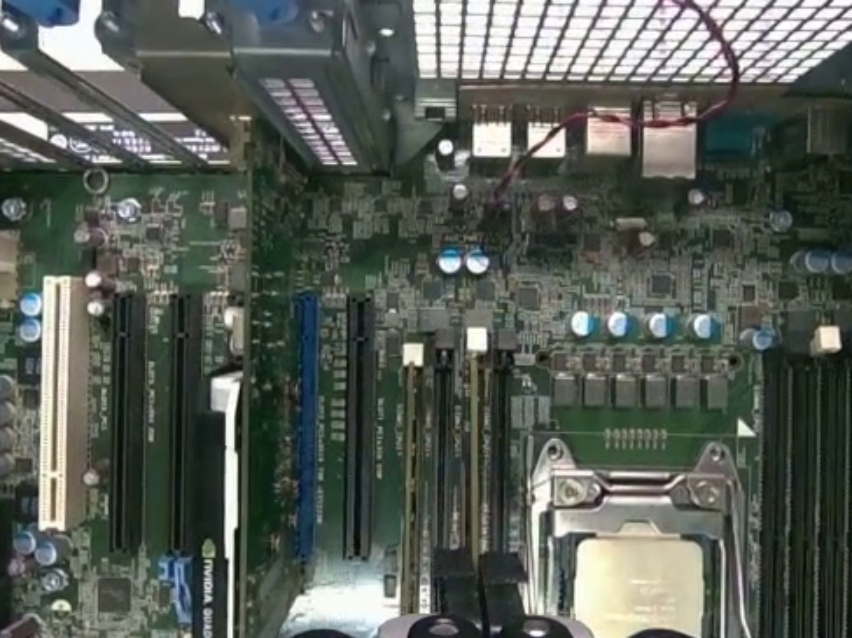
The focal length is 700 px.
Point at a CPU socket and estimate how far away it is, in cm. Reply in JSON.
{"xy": [639, 558], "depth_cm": 23.3}
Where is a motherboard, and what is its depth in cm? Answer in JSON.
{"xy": [609, 261], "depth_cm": 24.2}
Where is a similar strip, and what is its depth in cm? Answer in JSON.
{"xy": [412, 446], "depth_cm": 23.5}
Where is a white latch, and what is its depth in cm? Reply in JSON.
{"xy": [478, 341], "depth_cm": 22.3}
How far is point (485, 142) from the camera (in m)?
0.228
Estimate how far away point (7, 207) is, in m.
0.244
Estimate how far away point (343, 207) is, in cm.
24.4
